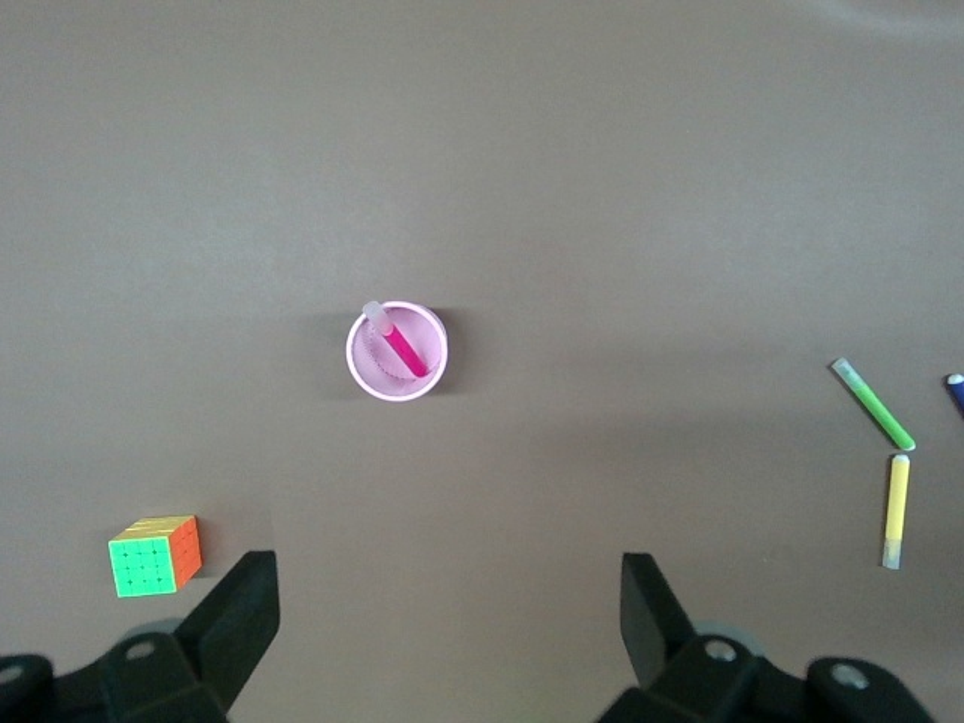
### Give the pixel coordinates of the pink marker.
405,351

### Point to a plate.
I can't answer that: there isn't a plate in the photo.

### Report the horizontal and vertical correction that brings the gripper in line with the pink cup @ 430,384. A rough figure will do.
0.04 m to the left, 0.02 m up

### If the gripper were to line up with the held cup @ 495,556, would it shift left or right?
No held cup in view, so I can't say.

